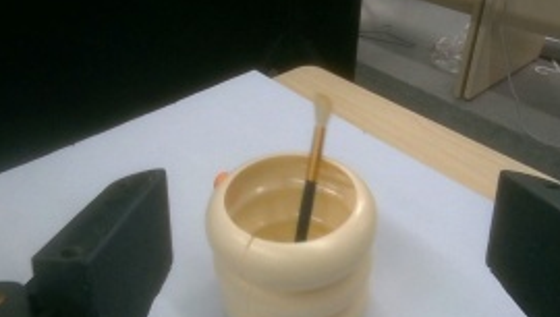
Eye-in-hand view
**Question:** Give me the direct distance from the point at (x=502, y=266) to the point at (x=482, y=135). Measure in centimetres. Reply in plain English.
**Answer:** The straight-line distance between the point at (x=502, y=266) and the point at (x=482, y=135) is 173.9 centimetres.

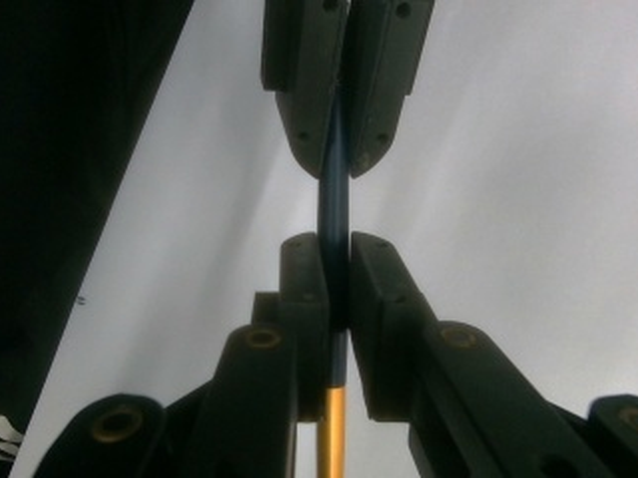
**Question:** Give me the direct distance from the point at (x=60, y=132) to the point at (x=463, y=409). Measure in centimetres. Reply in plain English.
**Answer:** The straight-line distance between the point at (x=60, y=132) and the point at (x=463, y=409) is 18.0 centimetres.

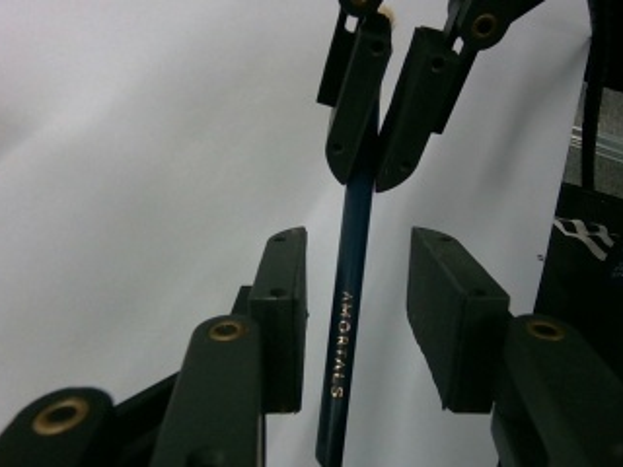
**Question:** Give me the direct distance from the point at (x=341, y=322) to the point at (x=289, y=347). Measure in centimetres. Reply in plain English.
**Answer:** The straight-line distance between the point at (x=341, y=322) and the point at (x=289, y=347) is 1.4 centimetres.

